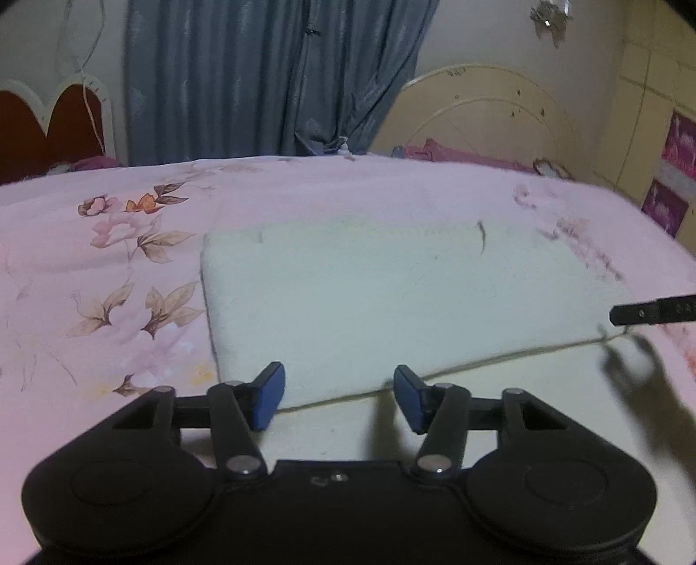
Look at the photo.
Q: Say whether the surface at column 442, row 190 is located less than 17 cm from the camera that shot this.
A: no
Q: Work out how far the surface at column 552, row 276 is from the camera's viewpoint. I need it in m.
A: 0.291 m
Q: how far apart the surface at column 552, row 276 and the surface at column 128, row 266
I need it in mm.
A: 398 mm
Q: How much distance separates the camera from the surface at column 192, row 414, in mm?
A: 87 mm
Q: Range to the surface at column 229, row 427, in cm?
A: 7.4 cm
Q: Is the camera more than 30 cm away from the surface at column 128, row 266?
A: no
